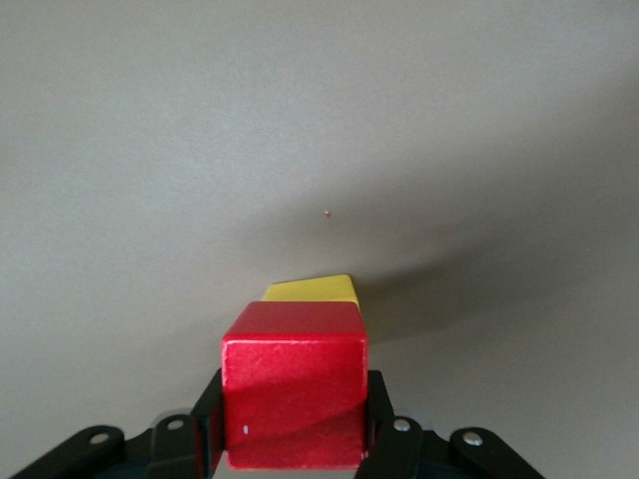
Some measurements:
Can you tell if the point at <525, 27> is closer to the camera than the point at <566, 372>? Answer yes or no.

Yes

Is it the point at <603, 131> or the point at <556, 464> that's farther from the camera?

point at <556, 464>

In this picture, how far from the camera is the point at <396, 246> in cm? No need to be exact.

24

